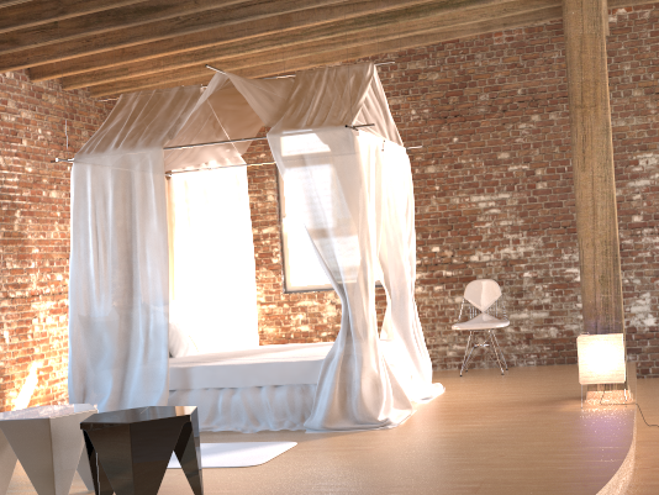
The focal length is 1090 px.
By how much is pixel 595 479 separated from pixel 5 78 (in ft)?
22.0

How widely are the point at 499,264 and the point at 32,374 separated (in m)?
4.62

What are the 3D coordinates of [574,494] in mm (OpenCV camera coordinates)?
(1145, 1150, 5066)

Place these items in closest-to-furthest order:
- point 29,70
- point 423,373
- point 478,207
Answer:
point 423,373 < point 29,70 < point 478,207

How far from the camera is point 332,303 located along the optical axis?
11329 mm

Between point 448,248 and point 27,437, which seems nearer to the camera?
point 27,437

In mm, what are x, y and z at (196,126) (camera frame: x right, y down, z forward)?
(-1128, -1021, 9219)

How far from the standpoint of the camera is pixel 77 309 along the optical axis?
8113 millimetres

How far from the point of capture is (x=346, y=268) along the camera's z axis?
7.67m

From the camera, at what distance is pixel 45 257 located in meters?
10.2

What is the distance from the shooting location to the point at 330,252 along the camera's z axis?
7809 millimetres

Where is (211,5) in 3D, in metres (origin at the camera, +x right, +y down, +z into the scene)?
(-0.92, -1.87, 8.49)

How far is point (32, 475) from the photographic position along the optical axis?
5467 millimetres

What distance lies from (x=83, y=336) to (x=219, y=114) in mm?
2260

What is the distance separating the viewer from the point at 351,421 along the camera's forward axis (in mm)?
7515

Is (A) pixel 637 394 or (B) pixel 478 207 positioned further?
(B) pixel 478 207

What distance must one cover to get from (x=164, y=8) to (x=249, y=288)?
262 cm

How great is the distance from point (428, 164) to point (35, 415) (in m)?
6.26

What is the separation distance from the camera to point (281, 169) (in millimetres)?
7805

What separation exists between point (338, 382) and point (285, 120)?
6.37 ft

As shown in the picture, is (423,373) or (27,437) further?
(423,373)

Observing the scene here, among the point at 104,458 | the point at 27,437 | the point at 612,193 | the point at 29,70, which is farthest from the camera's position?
the point at 29,70

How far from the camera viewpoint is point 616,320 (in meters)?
8.03
